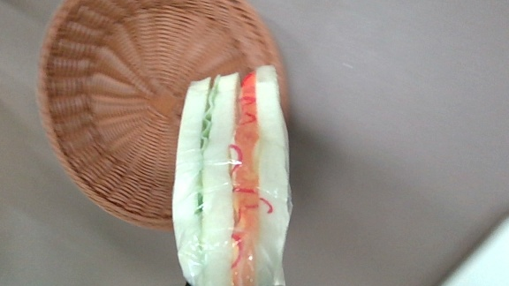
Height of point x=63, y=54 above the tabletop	3.9cm.
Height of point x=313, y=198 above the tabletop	0.0cm.
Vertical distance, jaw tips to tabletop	26.1cm.
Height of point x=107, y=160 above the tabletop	1.8cm.
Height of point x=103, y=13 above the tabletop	3.0cm.
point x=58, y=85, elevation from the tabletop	3.8cm.
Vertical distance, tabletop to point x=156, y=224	5.5cm.
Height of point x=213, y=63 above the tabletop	1.7cm.
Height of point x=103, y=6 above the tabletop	3.5cm.
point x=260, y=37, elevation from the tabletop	5.7cm.
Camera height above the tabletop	40.2cm.
